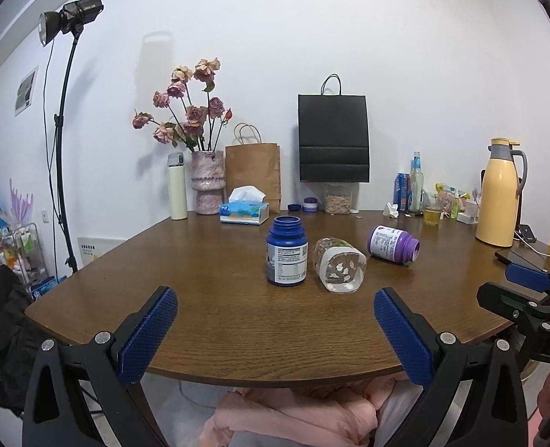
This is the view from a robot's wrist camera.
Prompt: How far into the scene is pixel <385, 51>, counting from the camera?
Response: 29.3 inches or so.

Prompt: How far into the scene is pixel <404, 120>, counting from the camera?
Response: 32.6 inches or so.

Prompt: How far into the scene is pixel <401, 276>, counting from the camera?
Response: 13.8 inches or so.

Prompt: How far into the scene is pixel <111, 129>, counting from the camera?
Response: 33.6 inches or so.

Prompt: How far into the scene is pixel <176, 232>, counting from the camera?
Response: 24.0 inches or so.

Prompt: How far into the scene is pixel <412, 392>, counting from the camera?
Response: 11.4 inches or so.

